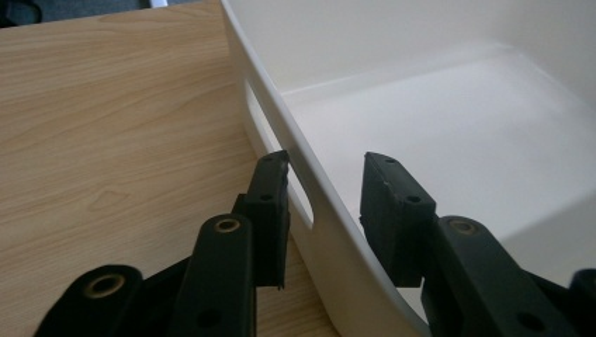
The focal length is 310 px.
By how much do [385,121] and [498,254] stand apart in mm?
168

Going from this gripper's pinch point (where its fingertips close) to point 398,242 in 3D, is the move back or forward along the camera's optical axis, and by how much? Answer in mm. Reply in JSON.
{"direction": "back", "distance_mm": 35}

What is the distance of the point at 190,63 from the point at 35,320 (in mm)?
189

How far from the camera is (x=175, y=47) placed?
0.829ft

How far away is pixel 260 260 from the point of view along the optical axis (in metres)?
0.077

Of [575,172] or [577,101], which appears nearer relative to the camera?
[575,172]

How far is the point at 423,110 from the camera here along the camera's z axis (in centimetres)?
22.8

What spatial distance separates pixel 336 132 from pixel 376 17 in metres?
0.089

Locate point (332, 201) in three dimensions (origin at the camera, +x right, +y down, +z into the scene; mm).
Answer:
(10, 9, 82)

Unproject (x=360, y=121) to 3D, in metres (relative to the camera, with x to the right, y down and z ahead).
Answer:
(0.046, -0.033, 0.218)

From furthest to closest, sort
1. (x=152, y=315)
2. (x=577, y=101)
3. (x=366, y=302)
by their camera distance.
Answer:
1. (x=577, y=101)
2. (x=366, y=302)
3. (x=152, y=315)

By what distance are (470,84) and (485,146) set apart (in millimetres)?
63

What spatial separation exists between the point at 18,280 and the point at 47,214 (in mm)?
35

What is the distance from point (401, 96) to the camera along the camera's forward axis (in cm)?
23.4

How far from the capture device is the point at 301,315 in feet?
0.485

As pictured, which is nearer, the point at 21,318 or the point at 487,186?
the point at 21,318

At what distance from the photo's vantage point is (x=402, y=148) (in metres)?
0.208

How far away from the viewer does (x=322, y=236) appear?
9.7 centimetres

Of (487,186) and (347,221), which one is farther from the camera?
(487,186)

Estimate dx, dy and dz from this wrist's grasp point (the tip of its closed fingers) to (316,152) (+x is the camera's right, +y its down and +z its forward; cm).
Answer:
(0.3, -1.7, 8.8)

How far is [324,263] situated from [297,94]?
14.9cm

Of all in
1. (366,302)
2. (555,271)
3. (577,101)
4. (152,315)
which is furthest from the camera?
(577,101)

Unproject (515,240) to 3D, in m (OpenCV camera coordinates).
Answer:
(0.128, 0.043, 0.176)

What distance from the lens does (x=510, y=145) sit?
0.706 feet

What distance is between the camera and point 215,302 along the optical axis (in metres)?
0.050

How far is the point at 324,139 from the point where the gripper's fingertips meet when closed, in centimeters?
9.8

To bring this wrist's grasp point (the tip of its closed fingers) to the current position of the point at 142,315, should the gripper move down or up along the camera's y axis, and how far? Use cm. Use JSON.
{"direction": "down", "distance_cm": 2.2}
